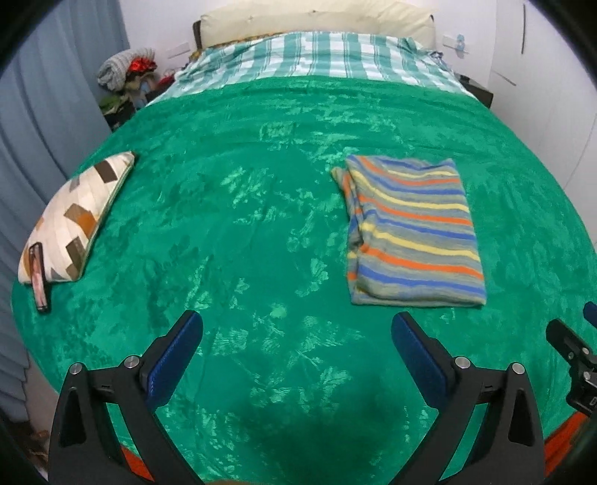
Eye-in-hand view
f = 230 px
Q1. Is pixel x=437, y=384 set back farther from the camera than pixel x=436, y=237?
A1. No.

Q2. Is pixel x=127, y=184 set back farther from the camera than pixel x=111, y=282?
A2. Yes.

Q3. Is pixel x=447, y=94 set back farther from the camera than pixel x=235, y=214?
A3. Yes.

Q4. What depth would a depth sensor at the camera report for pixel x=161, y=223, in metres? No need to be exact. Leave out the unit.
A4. 0.34

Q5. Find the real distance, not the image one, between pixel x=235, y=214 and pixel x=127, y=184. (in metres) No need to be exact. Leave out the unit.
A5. 0.35

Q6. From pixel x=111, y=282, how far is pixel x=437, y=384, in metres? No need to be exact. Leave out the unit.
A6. 0.41

